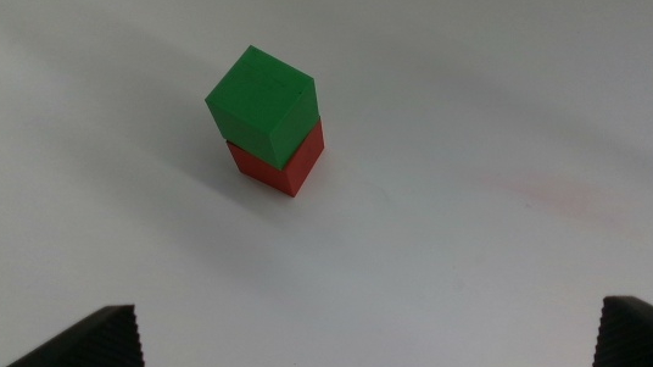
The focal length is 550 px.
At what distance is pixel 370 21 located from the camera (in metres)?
0.490

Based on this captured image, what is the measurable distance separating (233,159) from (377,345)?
0.600 feet

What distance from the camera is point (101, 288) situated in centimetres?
41.2

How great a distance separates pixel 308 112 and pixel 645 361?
294mm

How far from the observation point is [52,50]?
493mm

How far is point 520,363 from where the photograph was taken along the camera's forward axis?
374 mm

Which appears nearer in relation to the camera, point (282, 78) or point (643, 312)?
point (643, 312)

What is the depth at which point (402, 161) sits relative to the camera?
1.431ft

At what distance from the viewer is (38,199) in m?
0.442

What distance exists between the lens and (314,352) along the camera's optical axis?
385 mm

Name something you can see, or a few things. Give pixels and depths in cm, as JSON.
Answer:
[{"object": "green cube", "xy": [261, 103], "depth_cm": 34.2}, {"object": "red cube", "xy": [282, 167], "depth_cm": 38.2}]

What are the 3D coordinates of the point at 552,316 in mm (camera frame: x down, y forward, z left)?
(94, 384, -160)

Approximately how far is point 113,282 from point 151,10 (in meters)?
0.244

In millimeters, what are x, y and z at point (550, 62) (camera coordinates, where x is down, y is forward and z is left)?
(-103, 463, -190)

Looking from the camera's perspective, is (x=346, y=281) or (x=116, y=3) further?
(x=116, y=3)

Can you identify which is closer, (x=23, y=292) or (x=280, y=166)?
(x=280, y=166)

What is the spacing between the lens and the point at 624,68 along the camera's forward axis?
456 millimetres

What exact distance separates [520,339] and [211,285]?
8.84 inches
